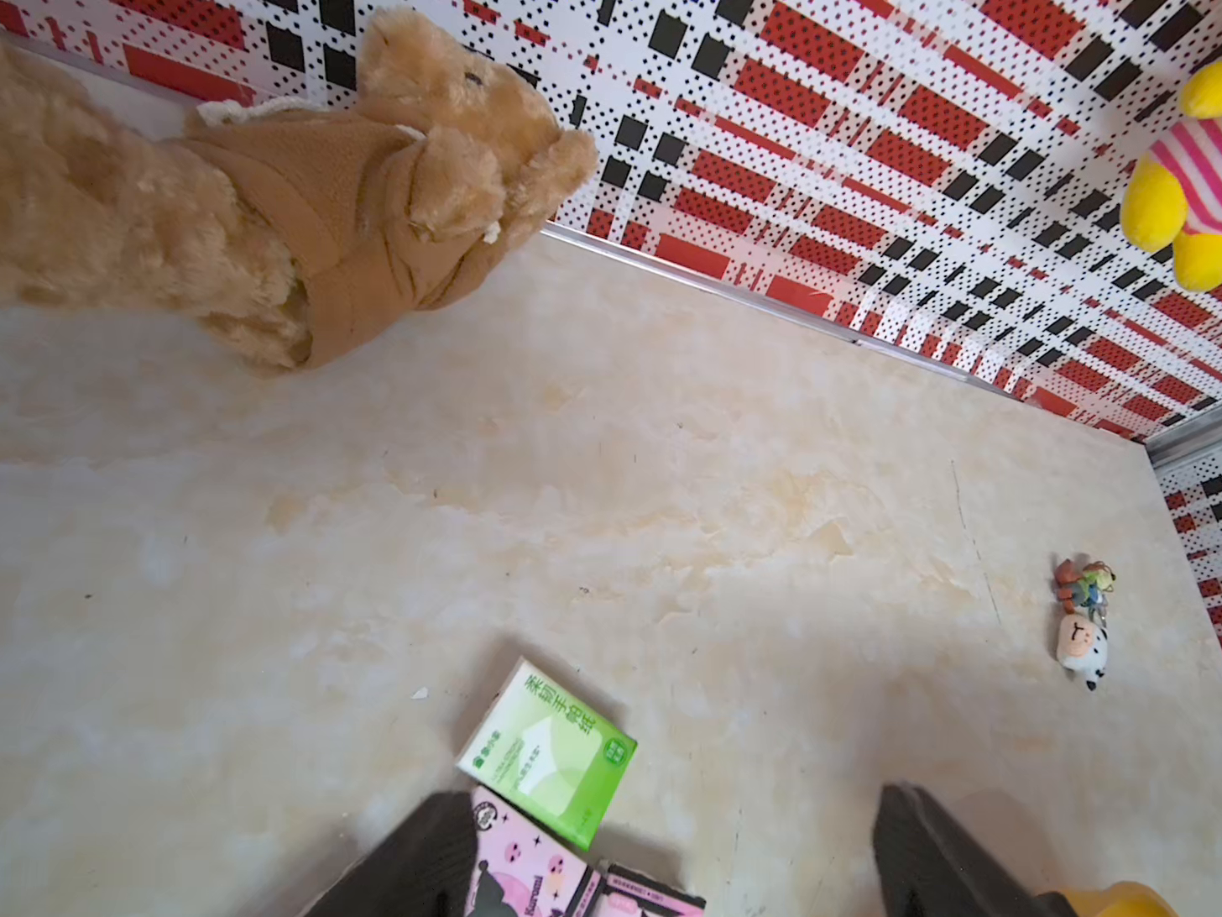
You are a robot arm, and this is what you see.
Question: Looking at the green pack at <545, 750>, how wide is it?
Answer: 72mm

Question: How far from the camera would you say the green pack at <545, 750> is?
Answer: 272mm

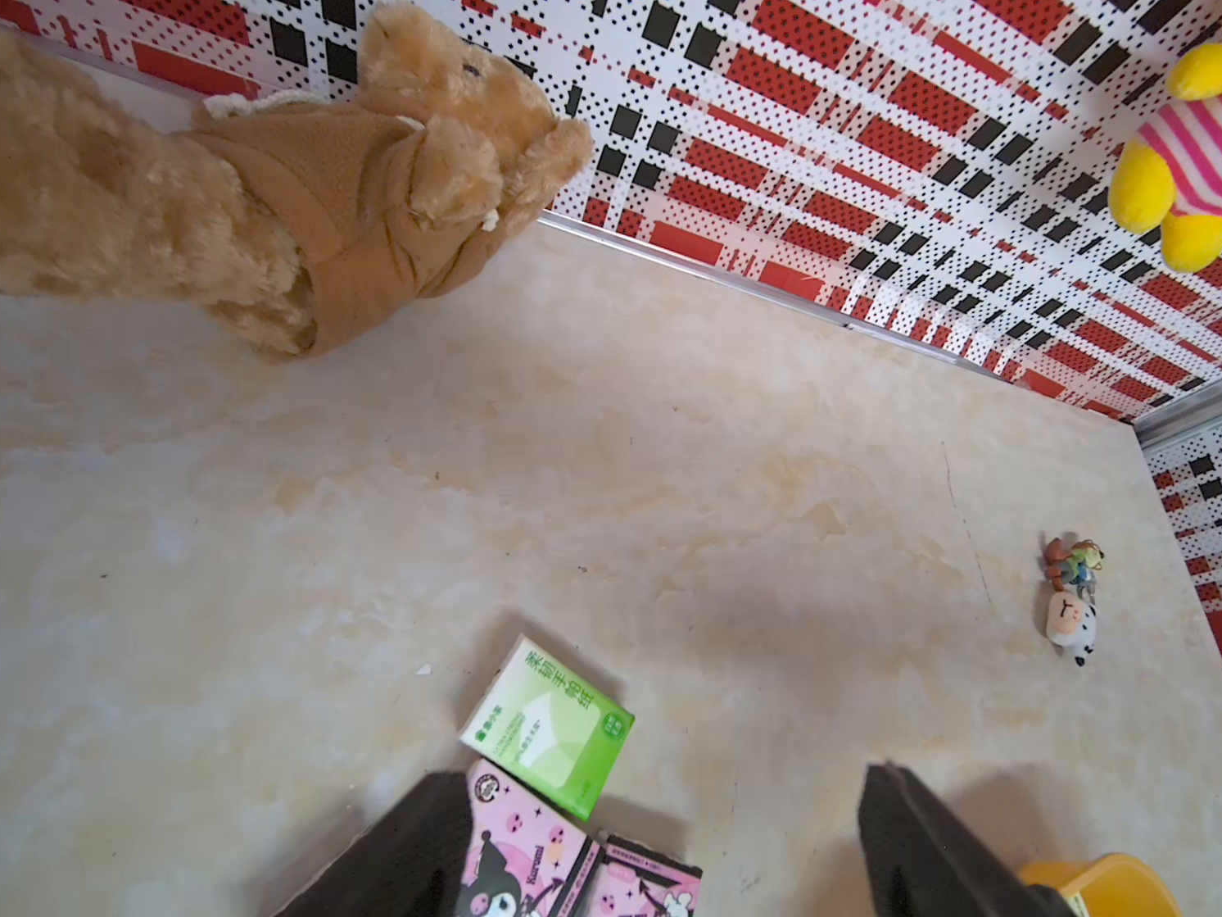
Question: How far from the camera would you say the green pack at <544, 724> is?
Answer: 273mm

